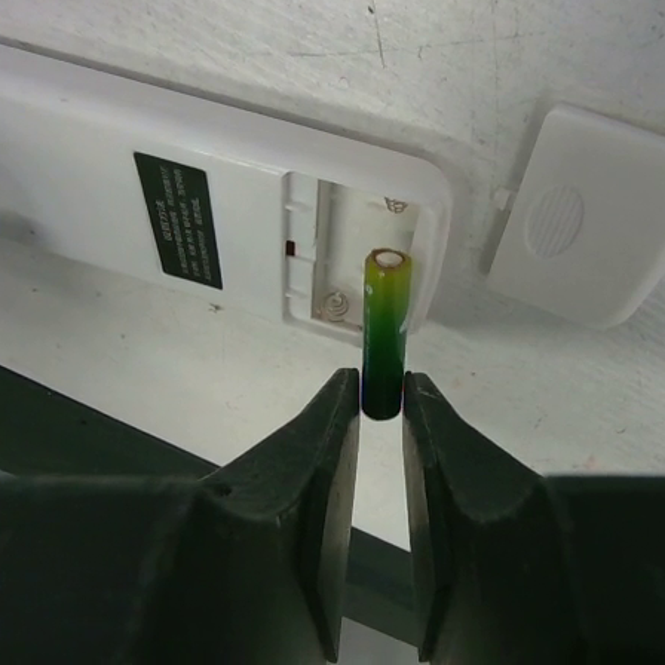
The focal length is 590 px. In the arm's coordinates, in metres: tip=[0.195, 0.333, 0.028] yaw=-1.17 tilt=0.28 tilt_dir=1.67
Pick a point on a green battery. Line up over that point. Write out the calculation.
Green battery: at (388, 267)
Going straight down, the gripper lands at: (378, 380)
Offset right in the picture: about 0.002 m
Offset up in the picture: about 0.038 m
Picture right, in the arm's axes = (cos(yaw), sin(yaw)) = (cos(-1.17), sin(-1.17)) = (0.390, -0.921)
Picture up, in the arm's axes = (-sin(yaw), cos(yaw)) = (0.921, 0.390)
Move = offset right * picture right + offset up * picture up = 0.002 * (0.390, -0.921) + 0.038 * (0.921, 0.390) = (0.036, 0.013) m
New position = tip + move = (0.195, 0.333) + (0.036, 0.013) = (0.231, 0.346) m
Distance to move = sqrt(0.036^2 + 0.013^2) = 0.038 m
Already lined up (within 0.02 m)? 0.038 >= 0.02, so no
